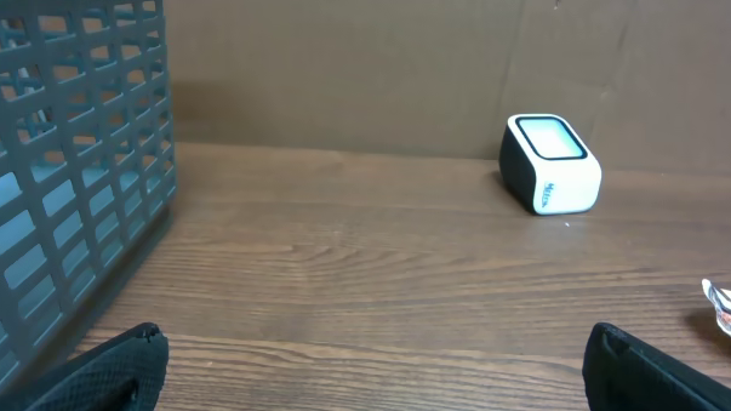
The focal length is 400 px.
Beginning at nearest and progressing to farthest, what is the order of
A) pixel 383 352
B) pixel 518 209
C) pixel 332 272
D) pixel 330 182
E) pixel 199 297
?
pixel 383 352, pixel 199 297, pixel 332 272, pixel 518 209, pixel 330 182

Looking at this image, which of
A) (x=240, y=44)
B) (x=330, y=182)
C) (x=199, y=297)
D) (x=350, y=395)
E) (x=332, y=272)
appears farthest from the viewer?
(x=240, y=44)

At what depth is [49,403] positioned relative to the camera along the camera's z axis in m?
0.061

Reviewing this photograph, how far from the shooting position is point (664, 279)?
382 mm

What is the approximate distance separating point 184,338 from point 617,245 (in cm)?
43.8

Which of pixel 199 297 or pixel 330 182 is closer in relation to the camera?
pixel 199 297

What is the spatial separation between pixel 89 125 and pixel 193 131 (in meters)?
0.411

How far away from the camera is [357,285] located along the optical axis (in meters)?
0.356

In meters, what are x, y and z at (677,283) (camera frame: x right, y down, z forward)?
(0.304, 0.076, 0.377)

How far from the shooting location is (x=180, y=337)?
29.8 cm

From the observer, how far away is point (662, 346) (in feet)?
1.015

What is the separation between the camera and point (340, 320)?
31.9 cm

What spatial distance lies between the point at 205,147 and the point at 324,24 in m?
0.260

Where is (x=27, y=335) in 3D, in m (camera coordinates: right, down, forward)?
(-0.194, 0.075, 0.225)

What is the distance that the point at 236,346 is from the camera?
29.3cm

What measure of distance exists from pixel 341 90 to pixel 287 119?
0.324ft

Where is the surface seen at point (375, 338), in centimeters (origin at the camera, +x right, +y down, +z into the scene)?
(0.8, 10.3, 30.5)

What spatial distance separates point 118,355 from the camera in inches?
3.03

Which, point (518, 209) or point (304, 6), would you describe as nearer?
point (518, 209)

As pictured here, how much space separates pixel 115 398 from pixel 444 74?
565mm

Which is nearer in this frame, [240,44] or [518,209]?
[518,209]

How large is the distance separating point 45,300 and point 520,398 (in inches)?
12.15

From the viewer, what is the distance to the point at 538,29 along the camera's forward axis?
52.8 centimetres
